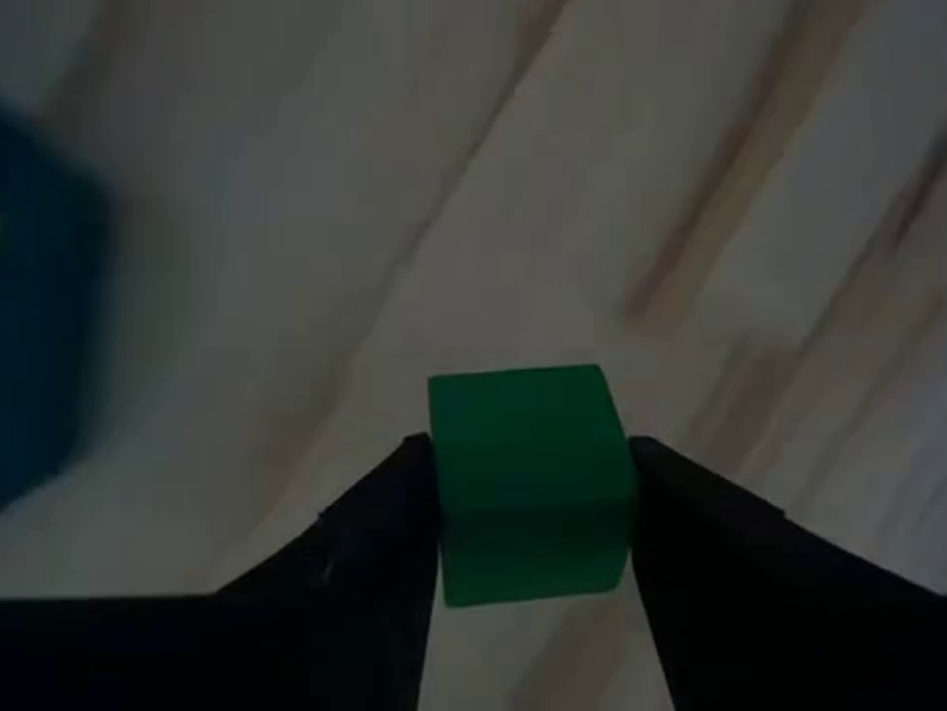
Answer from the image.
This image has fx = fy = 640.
(1) Range to the small green cube?
Solution: 94 mm
(2) Measure the sideways offset of the small green cube from the jaws.
Solution: 3 mm left
